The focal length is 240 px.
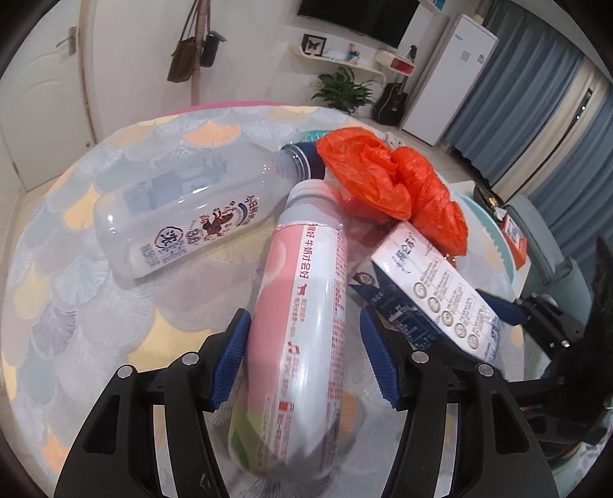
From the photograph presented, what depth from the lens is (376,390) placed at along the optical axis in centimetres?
13.2

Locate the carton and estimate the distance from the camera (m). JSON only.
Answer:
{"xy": [437, 291], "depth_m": 0.139}

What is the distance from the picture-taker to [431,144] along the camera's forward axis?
224.6cm

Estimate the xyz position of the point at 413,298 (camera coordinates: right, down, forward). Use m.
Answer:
(0.065, 0.027, 0.131)

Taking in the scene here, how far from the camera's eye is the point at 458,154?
7.623 ft

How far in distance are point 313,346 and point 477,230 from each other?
0.29 m

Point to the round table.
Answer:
[96, 307]

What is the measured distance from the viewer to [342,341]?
103 millimetres

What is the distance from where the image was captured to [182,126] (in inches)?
8.20

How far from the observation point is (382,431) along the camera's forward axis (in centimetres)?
11.7

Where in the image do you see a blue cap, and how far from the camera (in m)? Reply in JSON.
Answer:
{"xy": [312, 160], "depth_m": 0.160}

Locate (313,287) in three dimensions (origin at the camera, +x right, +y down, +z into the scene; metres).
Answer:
(0.003, 0.015, 0.106)

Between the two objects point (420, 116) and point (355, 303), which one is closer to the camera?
point (355, 303)

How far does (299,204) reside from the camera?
0.14 metres

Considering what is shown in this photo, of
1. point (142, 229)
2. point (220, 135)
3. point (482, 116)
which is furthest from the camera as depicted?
point (482, 116)

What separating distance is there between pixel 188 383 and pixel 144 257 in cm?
7.9

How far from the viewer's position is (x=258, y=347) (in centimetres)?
9.5

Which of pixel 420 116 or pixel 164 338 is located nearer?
pixel 164 338

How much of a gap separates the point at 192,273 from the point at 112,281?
0.202 ft

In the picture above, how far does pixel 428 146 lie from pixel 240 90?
6.969 ft
